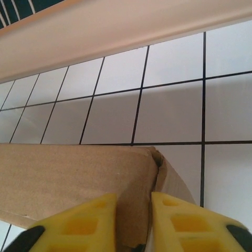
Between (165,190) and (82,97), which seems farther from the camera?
(82,97)

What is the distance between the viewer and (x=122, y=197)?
9.1 cm

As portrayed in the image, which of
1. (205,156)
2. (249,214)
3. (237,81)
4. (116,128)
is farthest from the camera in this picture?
(116,128)

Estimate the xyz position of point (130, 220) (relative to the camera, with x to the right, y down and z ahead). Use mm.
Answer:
(2, 39, 84)

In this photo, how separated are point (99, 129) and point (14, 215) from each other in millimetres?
234

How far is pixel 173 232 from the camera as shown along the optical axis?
0.196 feet

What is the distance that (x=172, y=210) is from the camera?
0.073 meters

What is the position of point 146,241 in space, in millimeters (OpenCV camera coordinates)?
(8, 46, 81)

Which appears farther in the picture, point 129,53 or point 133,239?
point 129,53

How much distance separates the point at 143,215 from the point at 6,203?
91 mm

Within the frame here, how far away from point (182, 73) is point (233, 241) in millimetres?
295

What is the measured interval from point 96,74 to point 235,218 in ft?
1.105

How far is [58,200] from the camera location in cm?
10.8

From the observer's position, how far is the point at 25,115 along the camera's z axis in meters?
0.472

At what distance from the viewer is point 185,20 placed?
0.361 metres

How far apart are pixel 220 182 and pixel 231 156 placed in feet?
0.109

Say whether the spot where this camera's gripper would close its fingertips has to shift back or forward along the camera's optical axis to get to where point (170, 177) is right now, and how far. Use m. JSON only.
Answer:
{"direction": "forward", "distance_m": 0.019}

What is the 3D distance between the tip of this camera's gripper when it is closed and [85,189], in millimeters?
26

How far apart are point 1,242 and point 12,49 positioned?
1.427 ft

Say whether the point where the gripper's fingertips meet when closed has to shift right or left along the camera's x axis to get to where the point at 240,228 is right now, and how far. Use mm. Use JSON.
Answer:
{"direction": "right", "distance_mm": 30}

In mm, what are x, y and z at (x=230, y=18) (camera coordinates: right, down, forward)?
(169, -175, 332)

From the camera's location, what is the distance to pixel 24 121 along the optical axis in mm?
463

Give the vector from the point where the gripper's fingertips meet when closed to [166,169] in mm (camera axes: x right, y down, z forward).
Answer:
(17, -13, 13)

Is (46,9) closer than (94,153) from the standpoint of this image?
No

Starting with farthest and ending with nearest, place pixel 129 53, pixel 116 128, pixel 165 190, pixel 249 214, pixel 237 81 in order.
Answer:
pixel 129 53, pixel 116 128, pixel 237 81, pixel 249 214, pixel 165 190

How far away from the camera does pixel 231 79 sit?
27.8cm

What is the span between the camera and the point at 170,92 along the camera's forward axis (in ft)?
1.034
